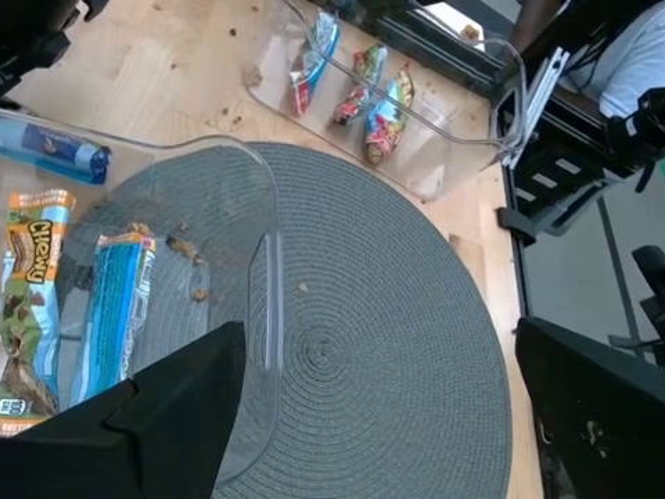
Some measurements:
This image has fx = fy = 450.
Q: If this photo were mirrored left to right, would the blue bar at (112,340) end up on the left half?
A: no
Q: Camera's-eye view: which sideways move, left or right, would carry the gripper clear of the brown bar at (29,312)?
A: right
